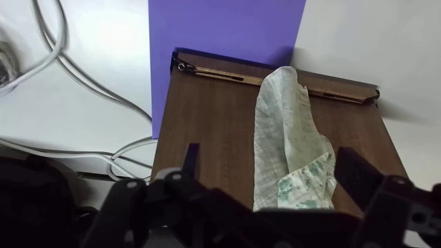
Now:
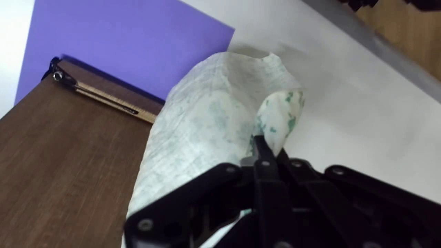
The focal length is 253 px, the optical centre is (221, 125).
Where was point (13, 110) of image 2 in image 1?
[168, 100]
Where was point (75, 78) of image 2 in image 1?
[193, 65]
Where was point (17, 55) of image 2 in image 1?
[146, 58]
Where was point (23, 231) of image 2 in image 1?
[211, 174]
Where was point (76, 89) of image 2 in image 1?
[196, 73]
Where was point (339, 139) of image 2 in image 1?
[432, 54]
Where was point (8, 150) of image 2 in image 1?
[179, 127]
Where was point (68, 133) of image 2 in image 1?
[205, 107]
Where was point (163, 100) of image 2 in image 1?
[256, 62]
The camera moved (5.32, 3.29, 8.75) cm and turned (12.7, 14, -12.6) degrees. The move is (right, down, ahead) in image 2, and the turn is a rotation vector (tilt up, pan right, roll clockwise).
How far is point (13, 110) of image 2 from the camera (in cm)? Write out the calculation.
In image 1: (168, 100)
Lens distortion: small
With the camera's turn undone = (168, 100) rotated by (-12.7, -14, 12.6) degrees = (100, 137)
Disparity in x = 100 − 13 = 87 px
Pixels from centre = 100 − 221 = -121 px
Depth = (focal length × move right − pixels from centre × move ahead) / disparity = (253 × 5.32 − (-121) × 8.75) / 87 = (1345.96 − (-1058.75)) / 87 = 2404.71 / 87 = 27.6 cm
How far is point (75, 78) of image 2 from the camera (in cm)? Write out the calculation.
In image 1: (193, 65)
Lens distortion: small
With the camera's turn undone = (193, 65) rotated by (-12.7, -14, 12.6) degrees = (138, 109)
Disparity in x = 138 − 75 = 63 px
Pixels from centre = 138 − 221 = -83 px
Depth = (focal length × move right − pixels from centre × move ahead) / disparity = (253 × 5.32 − (-83) × 8.75) / 63 = (1345.96 − (-726.25)) / 63 = 2072.21 / 63 = 32.9 cm
